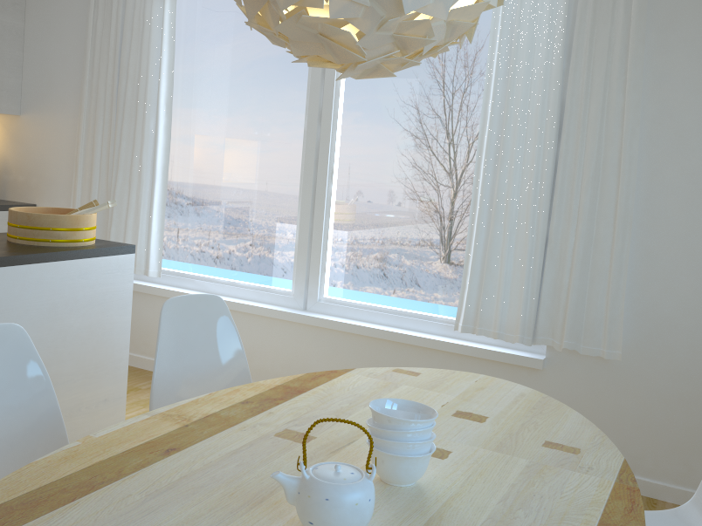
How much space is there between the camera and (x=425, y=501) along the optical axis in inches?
64.0

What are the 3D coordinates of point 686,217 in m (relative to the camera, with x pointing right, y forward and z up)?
(1.48, 3.46, 0.20)

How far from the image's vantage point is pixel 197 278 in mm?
4753

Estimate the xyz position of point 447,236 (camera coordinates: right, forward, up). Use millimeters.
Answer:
(501, 4045, 138)

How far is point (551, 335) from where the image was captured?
145 inches

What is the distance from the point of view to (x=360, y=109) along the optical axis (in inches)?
165

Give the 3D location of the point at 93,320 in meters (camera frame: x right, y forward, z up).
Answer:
(-1.12, 3.35, -0.25)

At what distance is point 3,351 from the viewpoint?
207cm

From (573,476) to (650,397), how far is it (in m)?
1.96

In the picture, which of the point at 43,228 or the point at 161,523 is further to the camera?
the point at 43,228

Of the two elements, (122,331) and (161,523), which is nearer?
(161,523)

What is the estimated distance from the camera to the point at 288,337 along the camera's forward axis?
4.41 m

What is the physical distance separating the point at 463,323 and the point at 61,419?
2.14 meters

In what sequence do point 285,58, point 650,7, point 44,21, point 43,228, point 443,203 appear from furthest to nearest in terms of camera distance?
point 44,21 → point 285,58 → point 443,203 → point 650,7 → point 43,228

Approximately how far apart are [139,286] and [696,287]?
3.13 meters

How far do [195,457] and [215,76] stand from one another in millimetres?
3296

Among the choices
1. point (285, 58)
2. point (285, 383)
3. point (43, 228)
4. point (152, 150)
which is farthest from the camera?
point (152, 150)

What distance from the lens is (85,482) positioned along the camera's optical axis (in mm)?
1555

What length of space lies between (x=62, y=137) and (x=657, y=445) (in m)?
3.98

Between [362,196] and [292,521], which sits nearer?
[292,521]

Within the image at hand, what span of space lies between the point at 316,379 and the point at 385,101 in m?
2.12

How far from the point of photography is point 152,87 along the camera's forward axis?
461 cm

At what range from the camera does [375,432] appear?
167cm
